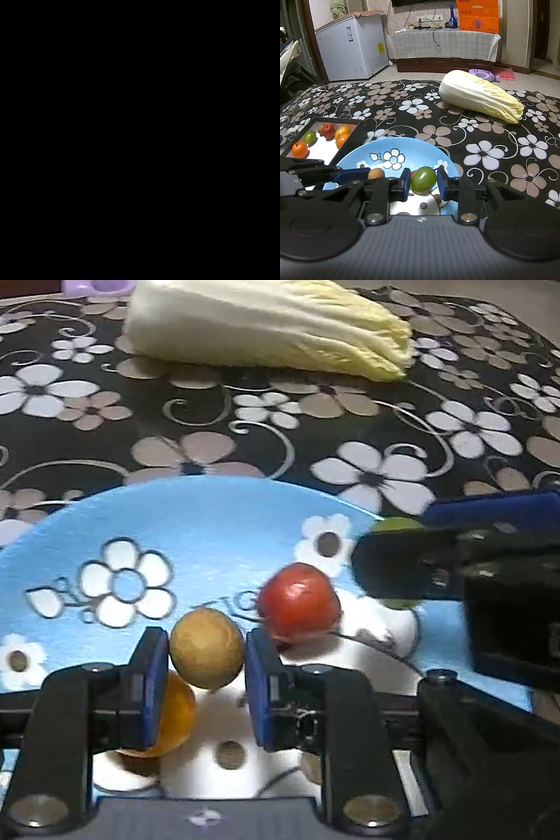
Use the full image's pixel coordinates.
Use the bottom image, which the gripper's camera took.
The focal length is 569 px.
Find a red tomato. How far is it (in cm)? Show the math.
Location: (297, 604)
Opposite edges: (261, 621), (333, 587)
Apparent size = √((333 − 261)² + (621 − 587)²) = 80 px
Real size ≈ 3.0 cm
Distance from the camera = focal length × real size ÷ apparent size = 569 × 3.0 ÷ 80 = 21.3 cm
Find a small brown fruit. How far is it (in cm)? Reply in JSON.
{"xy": [207, 647], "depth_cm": 14.3}
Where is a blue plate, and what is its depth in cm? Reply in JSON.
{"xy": [209, 520], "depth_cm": 24.4}
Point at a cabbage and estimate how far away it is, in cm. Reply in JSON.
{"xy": [262, 319], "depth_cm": 35.3}
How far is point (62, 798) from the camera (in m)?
0.06
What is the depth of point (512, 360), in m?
0.46
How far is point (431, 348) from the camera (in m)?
0.46
